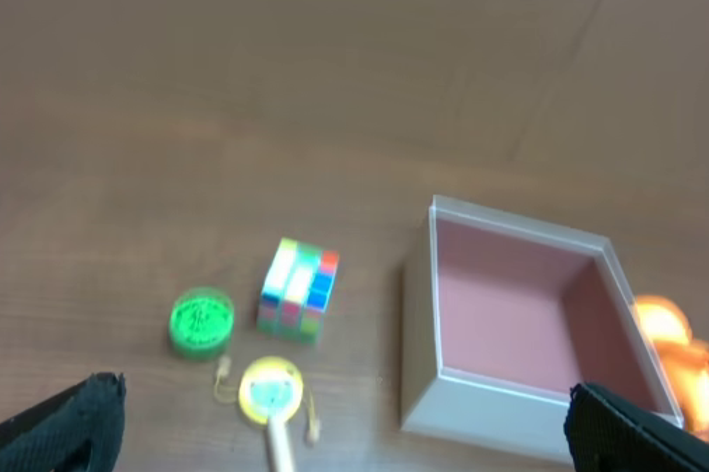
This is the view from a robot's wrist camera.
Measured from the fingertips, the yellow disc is 29 cm away.
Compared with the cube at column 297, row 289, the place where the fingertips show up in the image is lower.
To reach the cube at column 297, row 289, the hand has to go left.
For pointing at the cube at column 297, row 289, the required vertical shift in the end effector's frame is down.
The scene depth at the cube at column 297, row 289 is 38 cm.
